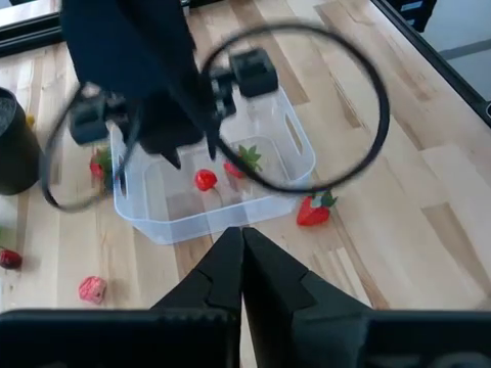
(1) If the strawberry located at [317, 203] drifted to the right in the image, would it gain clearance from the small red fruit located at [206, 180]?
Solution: yes
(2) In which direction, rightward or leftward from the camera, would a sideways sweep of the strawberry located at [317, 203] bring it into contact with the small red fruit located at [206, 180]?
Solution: leftward
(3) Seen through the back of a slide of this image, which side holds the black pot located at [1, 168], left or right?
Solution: right
